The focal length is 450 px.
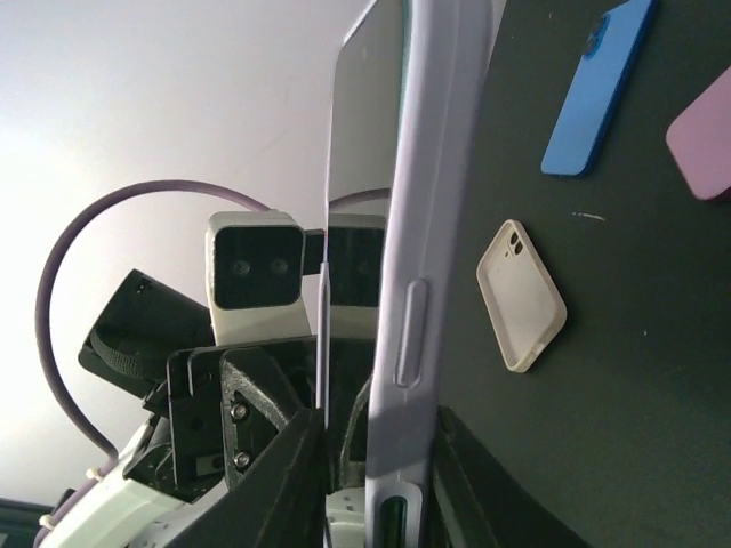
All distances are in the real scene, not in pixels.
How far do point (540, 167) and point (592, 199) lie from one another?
0.330ft

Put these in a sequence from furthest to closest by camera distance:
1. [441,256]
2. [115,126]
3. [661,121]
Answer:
1. [115,126]
2. [661,121]
3. [441,256]

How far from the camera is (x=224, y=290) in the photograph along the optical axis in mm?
207

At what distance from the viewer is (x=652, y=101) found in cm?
31.6

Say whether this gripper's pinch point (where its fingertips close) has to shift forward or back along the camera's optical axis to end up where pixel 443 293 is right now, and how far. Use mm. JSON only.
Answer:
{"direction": "back", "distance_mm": 30}

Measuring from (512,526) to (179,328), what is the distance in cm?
25.0

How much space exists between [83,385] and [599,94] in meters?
0.720

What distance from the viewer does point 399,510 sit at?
75 millimetres

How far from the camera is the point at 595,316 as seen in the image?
1.033 feet

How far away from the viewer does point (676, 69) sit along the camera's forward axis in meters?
0.301

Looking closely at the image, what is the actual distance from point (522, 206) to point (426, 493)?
426 millimetres

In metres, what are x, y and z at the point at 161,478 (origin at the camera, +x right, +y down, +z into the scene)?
(-0.143, 0.146, 0.318)

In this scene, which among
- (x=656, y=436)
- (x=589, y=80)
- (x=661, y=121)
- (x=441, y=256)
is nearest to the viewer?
(x=441, y=256)

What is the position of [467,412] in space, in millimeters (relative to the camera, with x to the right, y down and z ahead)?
(109, 140, 454)

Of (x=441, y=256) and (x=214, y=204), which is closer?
(x=441, y=256)

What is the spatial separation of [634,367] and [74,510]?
17.21 inches

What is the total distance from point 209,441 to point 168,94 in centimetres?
59.1

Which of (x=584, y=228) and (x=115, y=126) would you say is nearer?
(x=584, y=228)

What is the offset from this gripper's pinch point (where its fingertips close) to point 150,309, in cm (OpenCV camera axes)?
(-12.7, -1.3, 16.6)

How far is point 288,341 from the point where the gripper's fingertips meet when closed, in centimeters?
12.1

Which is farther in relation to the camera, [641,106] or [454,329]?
[454,329]

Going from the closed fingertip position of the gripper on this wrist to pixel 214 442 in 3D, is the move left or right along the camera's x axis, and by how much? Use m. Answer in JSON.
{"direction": "left", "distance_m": 0.073}

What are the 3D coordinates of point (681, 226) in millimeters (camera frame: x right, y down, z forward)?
(192, -29, 265)

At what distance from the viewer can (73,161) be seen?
24.47 inches

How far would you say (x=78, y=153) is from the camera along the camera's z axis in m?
0.622

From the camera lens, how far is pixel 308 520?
3.10 inches

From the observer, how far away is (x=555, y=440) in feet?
1.054
